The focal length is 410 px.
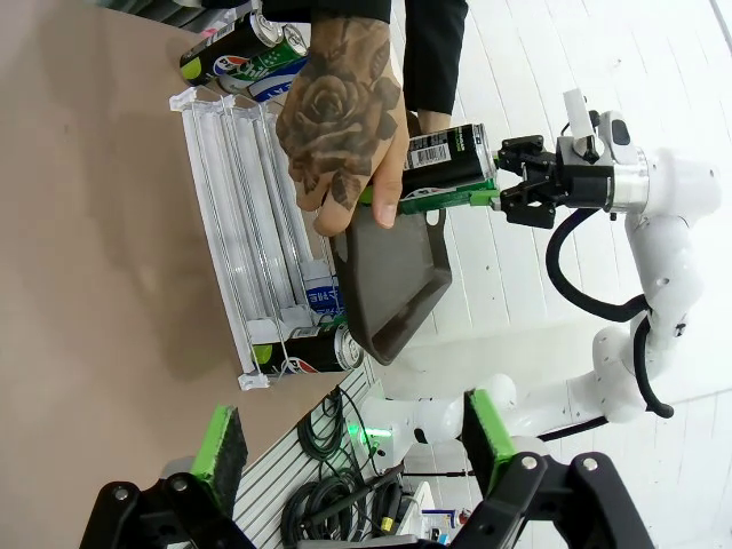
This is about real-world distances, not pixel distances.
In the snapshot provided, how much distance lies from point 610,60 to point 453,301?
1484 mm

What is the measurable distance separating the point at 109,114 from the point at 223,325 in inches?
11.10

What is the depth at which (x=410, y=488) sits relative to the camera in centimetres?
122.9

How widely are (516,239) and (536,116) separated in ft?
2.009

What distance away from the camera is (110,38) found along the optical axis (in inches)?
14.03

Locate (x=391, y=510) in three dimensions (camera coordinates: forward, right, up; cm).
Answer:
(104.4, 7.7, -65.1)

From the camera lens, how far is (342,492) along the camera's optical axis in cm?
87.4

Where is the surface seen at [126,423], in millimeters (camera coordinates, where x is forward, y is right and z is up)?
(339, -230, -140)

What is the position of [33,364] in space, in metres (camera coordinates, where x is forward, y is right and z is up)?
(0.265, -0.278, -0.071)

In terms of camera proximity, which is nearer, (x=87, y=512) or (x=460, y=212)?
(x=87, y=512)

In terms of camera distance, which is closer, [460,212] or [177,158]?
[177,158]

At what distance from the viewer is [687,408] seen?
5.462 ft

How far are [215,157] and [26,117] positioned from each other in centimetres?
26.1

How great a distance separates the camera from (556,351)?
6.250ft

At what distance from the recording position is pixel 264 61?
0.494 m

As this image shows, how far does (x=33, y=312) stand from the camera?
27.2 cm

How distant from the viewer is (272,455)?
28.72 inches

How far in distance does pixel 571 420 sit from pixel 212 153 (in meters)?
0.848

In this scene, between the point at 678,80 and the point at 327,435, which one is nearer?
the point at 327,435

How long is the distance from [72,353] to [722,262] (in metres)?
2.371

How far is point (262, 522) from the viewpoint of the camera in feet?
2.179

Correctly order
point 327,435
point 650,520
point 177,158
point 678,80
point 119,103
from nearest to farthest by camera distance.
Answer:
point 119,103 < point 177,158 < point 327,435 < point 678,80 < point 650,520

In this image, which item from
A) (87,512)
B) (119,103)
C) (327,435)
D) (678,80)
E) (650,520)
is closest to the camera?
(87,512)
